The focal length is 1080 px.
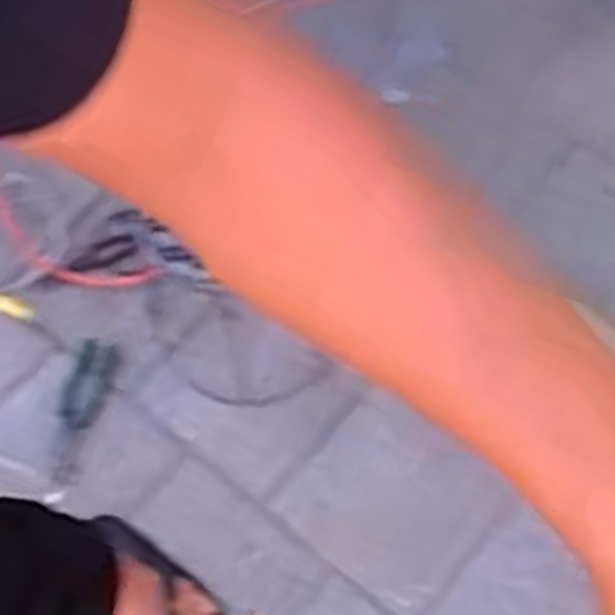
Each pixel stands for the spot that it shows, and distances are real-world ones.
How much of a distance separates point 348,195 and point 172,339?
1160mm

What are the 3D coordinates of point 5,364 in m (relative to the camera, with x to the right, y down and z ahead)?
(-0.420, 0.080, 1.501)

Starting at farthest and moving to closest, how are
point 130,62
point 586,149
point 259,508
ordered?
point 586,149, point 259,508, point 130,62

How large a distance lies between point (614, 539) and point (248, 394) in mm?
1135

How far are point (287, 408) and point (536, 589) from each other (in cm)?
40.9

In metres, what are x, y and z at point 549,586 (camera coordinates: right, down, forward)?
(0.304, 0.351, 1.333)

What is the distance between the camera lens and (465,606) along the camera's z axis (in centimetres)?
134.0

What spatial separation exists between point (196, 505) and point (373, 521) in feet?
0.768

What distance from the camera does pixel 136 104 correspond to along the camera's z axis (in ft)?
1.182

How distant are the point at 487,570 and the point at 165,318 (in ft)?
1.826

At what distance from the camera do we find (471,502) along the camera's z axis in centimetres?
140.7

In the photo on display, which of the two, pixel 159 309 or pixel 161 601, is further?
pixel 159 309

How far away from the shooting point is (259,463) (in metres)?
1.444

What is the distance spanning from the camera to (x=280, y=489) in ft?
4.683

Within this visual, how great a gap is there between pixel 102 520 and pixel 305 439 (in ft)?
0.956

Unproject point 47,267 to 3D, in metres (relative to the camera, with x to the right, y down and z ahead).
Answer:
(-0.370, -0.056, 1.547)

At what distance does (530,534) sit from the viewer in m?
1.378

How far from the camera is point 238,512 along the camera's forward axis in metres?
1.412

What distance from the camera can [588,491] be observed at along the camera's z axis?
0.371 metres

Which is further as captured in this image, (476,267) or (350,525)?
(350,525)

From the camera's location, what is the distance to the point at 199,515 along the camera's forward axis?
1409 mm

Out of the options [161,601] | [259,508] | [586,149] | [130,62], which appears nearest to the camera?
[130,62]

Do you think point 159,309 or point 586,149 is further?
point 586,149
